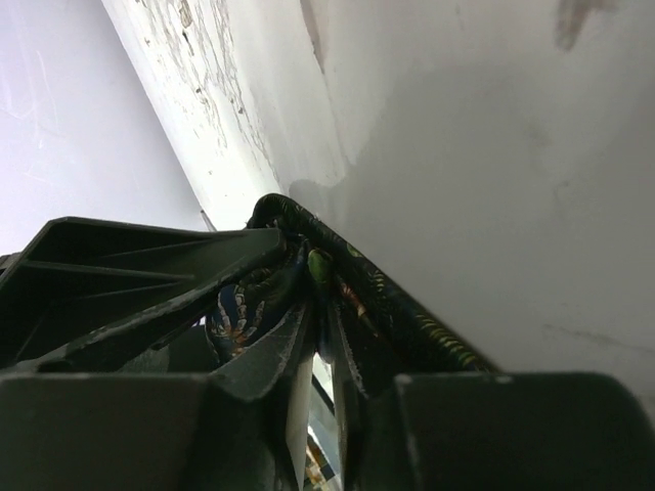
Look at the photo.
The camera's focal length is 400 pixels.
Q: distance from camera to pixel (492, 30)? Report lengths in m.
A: About 0.044 m.
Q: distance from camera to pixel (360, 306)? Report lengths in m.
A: About 0.116 m.
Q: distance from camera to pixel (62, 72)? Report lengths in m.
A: About 0.554 m.
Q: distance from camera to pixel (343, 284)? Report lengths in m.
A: About 0.125 m.
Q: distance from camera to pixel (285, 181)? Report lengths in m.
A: About 0.148 m.
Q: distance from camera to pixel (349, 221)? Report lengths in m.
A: About 0.109 m.
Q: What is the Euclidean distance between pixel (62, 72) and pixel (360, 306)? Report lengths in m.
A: About 0.635 m.
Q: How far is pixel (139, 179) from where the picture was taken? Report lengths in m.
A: About 0.670 m.
